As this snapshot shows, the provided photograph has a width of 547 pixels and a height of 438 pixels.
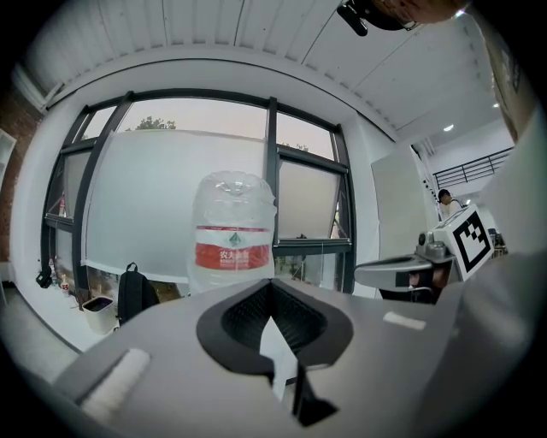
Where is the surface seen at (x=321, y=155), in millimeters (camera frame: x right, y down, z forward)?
(594, -723, 1364)

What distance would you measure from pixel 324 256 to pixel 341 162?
112.0 centimetres

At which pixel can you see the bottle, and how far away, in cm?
[234, 235], 28.6 cm

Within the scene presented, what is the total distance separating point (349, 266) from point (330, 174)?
1.033 meters

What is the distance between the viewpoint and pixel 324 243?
3.531ft

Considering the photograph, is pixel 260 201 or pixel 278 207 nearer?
pixel 260 201

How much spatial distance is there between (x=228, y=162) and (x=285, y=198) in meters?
0.573

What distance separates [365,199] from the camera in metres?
1.118

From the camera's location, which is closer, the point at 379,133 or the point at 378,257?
the point at 378,257

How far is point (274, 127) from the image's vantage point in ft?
3.484

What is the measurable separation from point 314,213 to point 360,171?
2.253 ft

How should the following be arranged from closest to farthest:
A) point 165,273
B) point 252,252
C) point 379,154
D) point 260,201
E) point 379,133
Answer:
point 252,252 < point 260,201 < point 165,273 < point 379,154 < point 379,133

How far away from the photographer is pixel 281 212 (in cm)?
112.2

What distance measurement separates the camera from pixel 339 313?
4.9 cm

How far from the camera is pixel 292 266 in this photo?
1.143 metres

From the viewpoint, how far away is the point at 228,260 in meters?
0.275

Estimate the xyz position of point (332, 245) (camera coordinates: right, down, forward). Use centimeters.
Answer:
(56.1, 25.6, 110.4)

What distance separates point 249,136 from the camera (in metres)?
1.069
